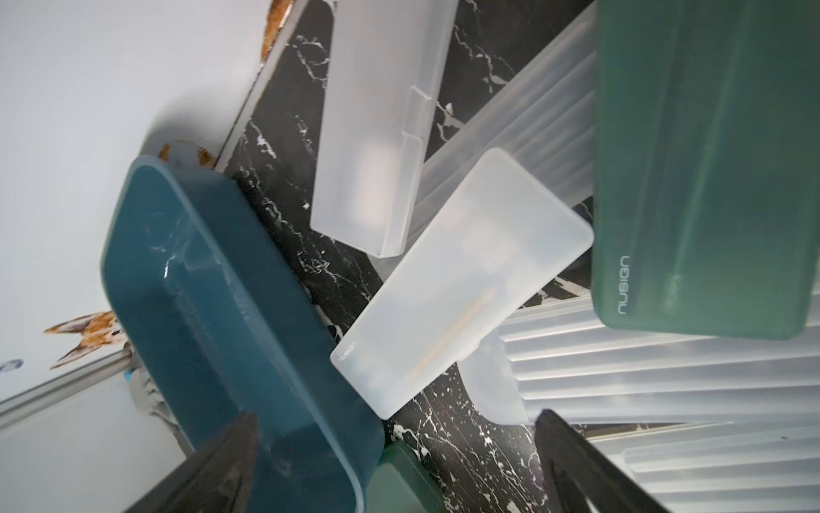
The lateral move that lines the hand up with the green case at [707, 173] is 126 millimetres to the right.
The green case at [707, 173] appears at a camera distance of 117 millimetres.
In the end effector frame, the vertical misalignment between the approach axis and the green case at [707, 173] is 65 millimetres up.
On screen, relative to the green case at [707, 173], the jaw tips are lower.
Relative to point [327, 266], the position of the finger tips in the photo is lower.
